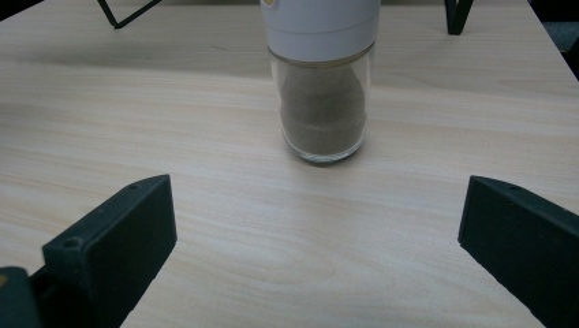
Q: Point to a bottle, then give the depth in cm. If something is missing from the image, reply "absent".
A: (327,82), 15.4 centimetres
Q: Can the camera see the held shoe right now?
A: no
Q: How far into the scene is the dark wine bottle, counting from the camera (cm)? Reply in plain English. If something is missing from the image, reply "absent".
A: absent
